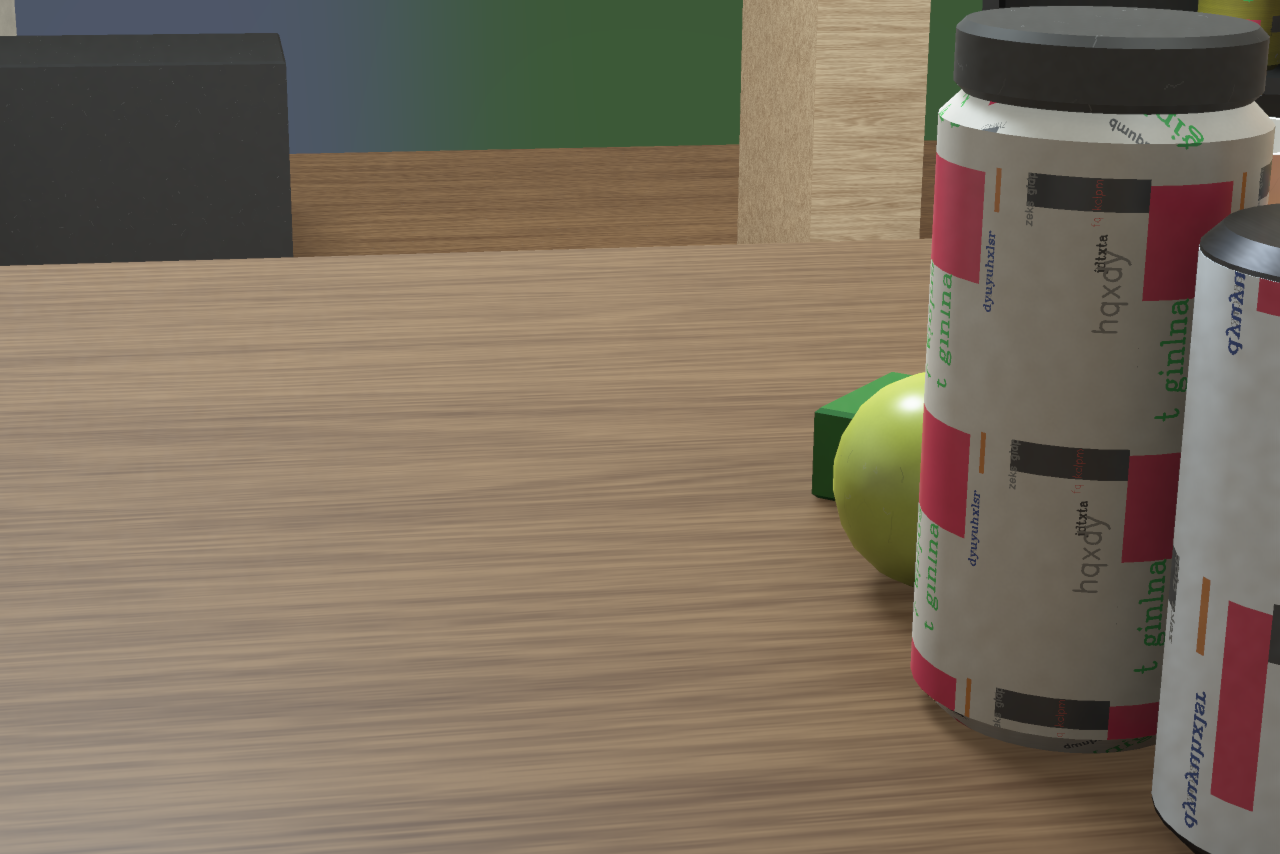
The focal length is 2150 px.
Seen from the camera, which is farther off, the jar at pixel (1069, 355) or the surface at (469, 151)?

The surface at (469, 151).

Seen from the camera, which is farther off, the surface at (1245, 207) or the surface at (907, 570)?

The surface at (907, 570).

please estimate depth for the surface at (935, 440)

0.463m.

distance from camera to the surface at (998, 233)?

0.435m.

